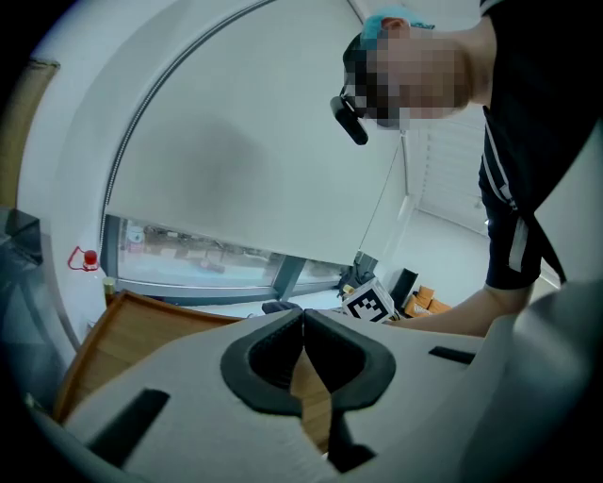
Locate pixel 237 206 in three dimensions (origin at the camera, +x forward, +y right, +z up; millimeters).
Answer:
(461, -218, 113)

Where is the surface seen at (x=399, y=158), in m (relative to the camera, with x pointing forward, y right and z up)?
(1.627, 1.404, 1.139)

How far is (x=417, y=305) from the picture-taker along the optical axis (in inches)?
100.58

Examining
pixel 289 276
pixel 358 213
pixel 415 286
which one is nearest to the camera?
pixel 289 276

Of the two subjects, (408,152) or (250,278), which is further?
(408,152)

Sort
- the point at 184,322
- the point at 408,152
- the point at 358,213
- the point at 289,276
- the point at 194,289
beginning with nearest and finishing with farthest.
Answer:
the point at 184,322 < the point at 194,289 < the point at 289,276 < the point at 358,213 < the point at 408,152

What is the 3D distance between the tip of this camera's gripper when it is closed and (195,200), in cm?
43.8

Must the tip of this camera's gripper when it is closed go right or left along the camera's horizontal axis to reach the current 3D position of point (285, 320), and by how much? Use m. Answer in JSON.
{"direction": "left", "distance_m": 0.018}

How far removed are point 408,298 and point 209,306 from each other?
393.2 cm

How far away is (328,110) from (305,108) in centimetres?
16.3

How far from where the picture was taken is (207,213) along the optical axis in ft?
1.302

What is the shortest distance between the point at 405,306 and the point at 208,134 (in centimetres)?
412.6

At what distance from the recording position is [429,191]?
260.8cm

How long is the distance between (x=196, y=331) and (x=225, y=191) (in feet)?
1.291

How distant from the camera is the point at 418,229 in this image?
306.0cm

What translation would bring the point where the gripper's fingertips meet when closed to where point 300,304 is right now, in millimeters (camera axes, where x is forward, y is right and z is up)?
(895, -13, -440)

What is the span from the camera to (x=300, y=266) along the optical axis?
90.6 centimetres

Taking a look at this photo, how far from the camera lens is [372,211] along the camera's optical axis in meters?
1.439

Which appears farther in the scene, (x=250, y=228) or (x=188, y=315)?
(x=250, y=228)

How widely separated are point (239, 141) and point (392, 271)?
3.936m

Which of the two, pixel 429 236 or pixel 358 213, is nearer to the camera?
pixel 358 213

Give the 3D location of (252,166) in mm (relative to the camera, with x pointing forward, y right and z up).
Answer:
(444, -164, 248)

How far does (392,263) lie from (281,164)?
3746 mm

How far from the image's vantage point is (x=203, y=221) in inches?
15.60

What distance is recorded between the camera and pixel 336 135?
0.660m

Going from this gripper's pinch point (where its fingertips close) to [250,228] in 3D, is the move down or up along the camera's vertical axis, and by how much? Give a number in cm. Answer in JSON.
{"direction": "up", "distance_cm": 9.1}

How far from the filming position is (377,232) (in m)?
1.871
